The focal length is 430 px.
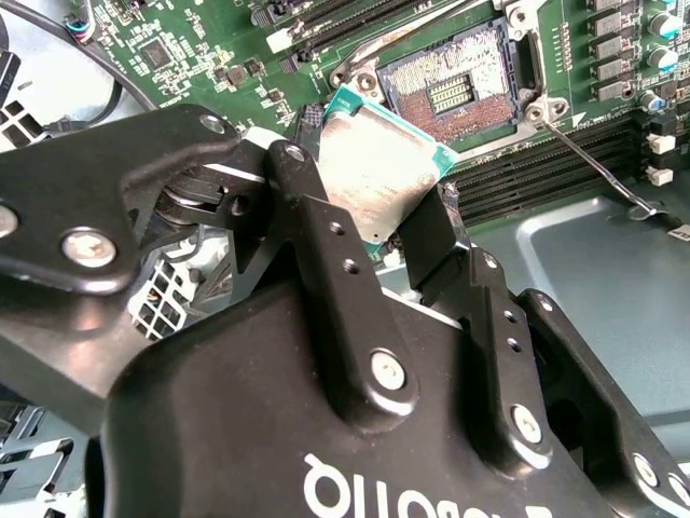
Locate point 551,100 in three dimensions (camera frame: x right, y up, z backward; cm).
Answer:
(10.2, 7.6, -20.6)

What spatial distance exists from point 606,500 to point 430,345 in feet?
0.15

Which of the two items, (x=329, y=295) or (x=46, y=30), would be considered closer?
(x=329, y=295)

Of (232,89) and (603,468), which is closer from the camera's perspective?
(603,468)

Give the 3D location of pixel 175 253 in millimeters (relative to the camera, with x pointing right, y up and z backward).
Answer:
(-114, 3, -291)

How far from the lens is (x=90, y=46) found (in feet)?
0.62

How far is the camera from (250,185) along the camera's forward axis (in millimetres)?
111

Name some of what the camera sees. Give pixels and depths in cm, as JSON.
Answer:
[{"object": "cpu", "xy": [372, 173], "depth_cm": 14.6}]

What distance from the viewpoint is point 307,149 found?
0.12m

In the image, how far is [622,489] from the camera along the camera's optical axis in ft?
0.27

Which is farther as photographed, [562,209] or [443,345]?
[562,209]

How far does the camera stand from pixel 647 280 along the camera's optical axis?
20.0 cm

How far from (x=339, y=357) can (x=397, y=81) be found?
0.545ft

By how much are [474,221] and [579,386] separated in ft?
0.54

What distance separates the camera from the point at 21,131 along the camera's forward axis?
21.7 cm

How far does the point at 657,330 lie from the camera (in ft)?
0.60

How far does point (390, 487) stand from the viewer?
6.2cm
